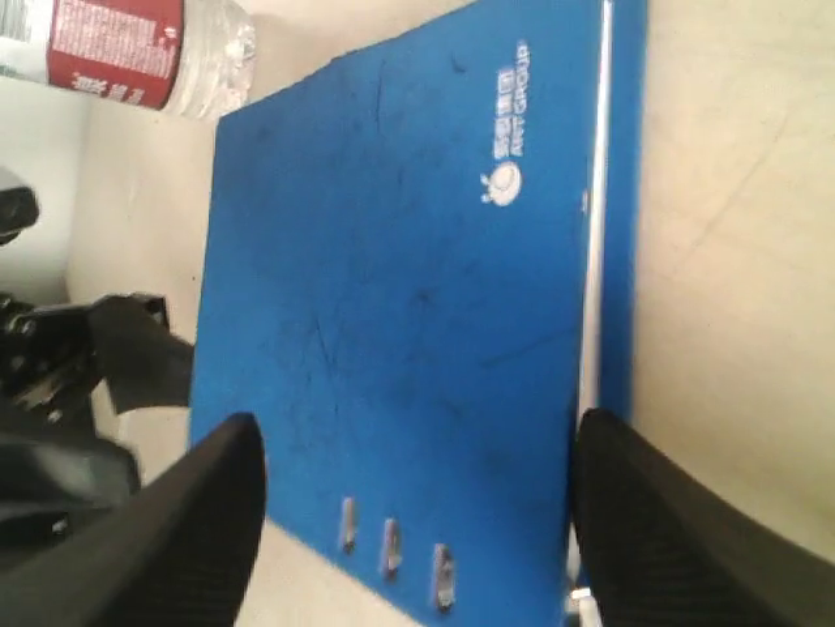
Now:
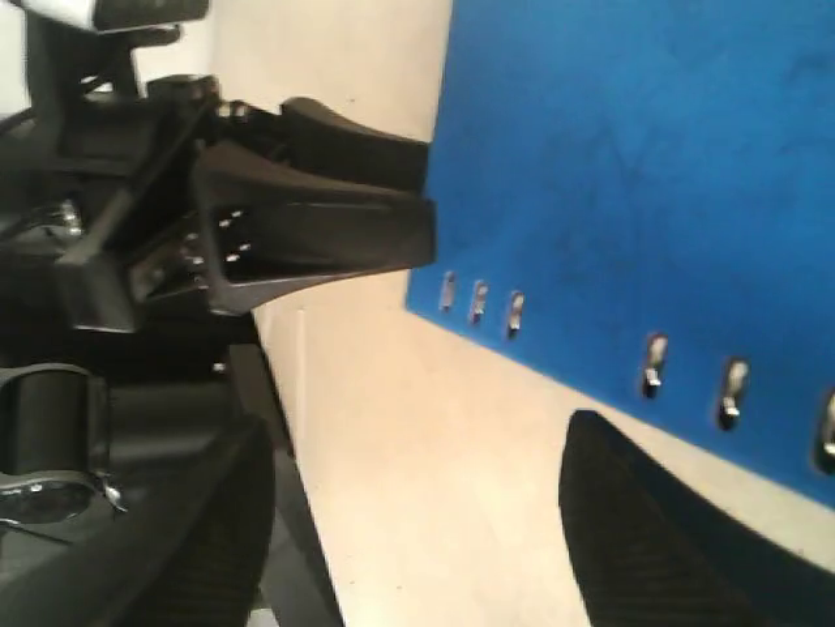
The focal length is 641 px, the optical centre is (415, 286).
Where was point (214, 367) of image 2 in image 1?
[54, 528]
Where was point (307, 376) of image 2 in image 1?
hidden
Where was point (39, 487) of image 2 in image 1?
out of view
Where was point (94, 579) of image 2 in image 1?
on the gripper
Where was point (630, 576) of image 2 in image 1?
on the gripper
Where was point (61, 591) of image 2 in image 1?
on the gripper
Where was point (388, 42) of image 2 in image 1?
hidden
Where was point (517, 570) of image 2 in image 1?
out of view
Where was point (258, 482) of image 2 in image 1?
on the gripper
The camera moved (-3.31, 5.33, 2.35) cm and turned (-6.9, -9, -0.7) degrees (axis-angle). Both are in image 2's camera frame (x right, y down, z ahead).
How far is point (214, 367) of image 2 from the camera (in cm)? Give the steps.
Match in image 1: (54, 528)
Lens distortion: small
Without the rotation = (54, 528) rotated by (6.9, 9, 0.7) degrees = (184, 426)
Parallax in y = 426 − 367 = 59 px
Pixels from centre = 426 − 286 = 140 px
Depth = (focal length × move down − pixels from centre × move ahead) ÷ parallax = (641 × 5.33 − 140 × 2.35) ÷ 59 = (3416.53 − 329) ÷ 59 = 3087.53 ÷ 59 = 52.3 cm
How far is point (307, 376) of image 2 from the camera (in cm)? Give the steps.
Match in image 1: hidden, so can't triangulate
Estimated depth ≈ 43.3 cm
